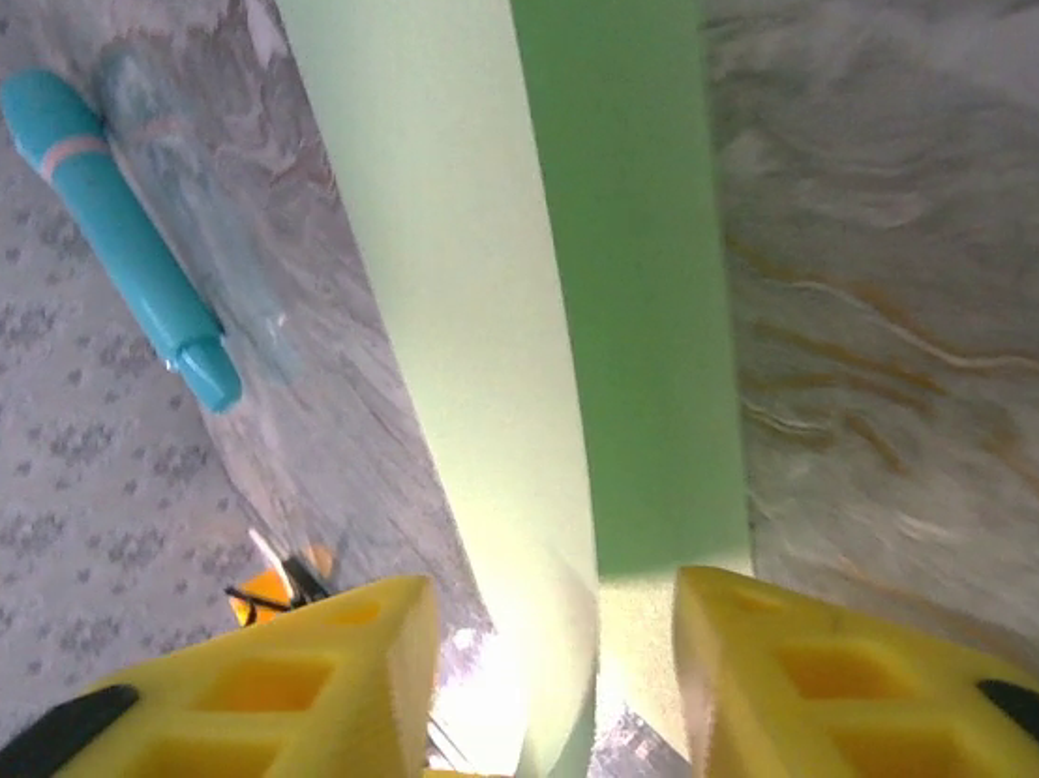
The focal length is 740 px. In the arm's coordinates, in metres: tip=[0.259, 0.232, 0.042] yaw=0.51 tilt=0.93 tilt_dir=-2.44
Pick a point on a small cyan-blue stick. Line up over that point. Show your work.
Small cyan-blue stick: pixel (115, 224)
Spot straight below the gripper: (696, 510)
Gap right in the picture ≈ -0.375 m
Gap up in the picture ≈ -0.085 m, after correcting for the viewing angle (in raw pixels, the point is above the landing spot)
Picture right, in the arm's axes = (cos(yaw), sin(yaw)) = (cos(0.51), sin(0.51)) = (0.873, 0.488)
Picture up, in the arm's axes = (-sin(yaw), cos(yaw)) = (-0.488, 0.873)
Move = gap right · picture right + gap up · picture up = -0.375 · (0.873, 0.488) + (-0.085) · (-0.488, 0.873) = (-0.286, -0.257) m
New position = tip + move = (0.259, 0.232) + (-0.286, -0.257) = (-0.027, -0.025) m
Distance to move = √((-0.286)² + (-0.257)²) = 0.385 m
Lined up to begin with (within 0.02 m)? 0.385 ≥ 0.02, so no
